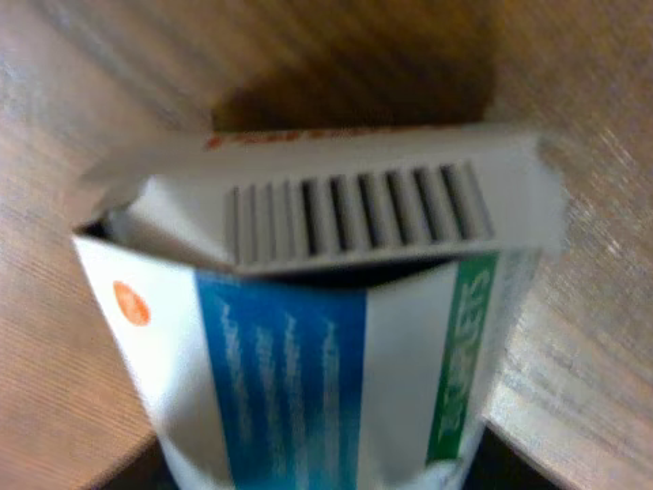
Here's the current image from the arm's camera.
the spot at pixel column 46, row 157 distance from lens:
7 cm
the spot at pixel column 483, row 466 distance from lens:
6 cm
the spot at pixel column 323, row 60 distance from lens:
6 cm
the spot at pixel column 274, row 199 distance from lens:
5 cm
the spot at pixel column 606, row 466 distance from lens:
11 cm
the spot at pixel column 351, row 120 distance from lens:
7 cm
